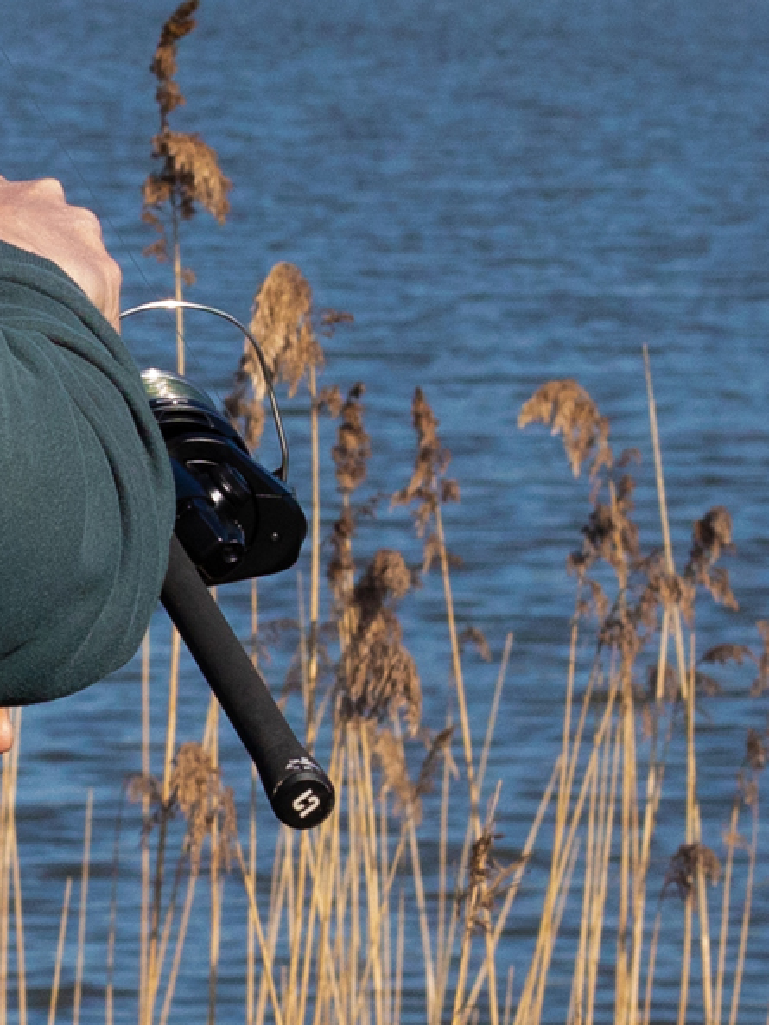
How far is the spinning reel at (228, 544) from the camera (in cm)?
330.9
